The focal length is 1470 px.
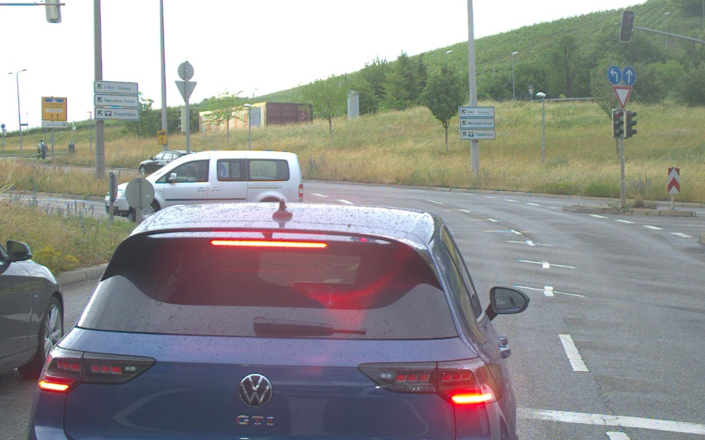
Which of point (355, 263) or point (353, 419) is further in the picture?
point (355, 263)

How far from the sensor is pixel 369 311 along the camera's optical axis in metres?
4.83

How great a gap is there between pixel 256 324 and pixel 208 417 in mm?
342

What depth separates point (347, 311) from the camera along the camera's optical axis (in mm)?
4838

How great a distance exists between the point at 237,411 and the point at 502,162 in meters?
65.8

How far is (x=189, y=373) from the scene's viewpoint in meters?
4.78

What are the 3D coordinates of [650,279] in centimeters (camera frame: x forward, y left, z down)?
(2302, -466, 93)

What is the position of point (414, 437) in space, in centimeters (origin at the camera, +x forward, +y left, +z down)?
(471, -20, 69)

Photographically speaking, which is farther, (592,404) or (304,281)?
(592,404)

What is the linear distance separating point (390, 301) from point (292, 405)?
0.48 m

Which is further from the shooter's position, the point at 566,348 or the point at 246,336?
the point at 566,348

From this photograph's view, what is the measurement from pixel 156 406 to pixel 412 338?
854 millimetres

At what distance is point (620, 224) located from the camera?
36886mm

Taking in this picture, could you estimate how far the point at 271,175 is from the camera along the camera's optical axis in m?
35.4

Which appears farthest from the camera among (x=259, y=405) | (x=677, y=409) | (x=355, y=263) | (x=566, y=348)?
(x=566, y=348)

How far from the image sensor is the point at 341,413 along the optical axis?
15.4 ft

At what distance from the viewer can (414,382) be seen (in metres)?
4.71

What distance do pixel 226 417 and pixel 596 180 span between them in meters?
56.7

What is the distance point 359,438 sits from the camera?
4.71m

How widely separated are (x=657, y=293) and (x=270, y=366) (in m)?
16.6

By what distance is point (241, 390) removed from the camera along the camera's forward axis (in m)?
4.70

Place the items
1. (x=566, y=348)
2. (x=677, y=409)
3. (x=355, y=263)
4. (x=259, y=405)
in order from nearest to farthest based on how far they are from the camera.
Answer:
(x=259, y=405)
(x=355, y=263)
(x=677, y=409)
(x=566, y=348)

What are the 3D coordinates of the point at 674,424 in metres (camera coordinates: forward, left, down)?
(10.08, -2.21, 1.40)
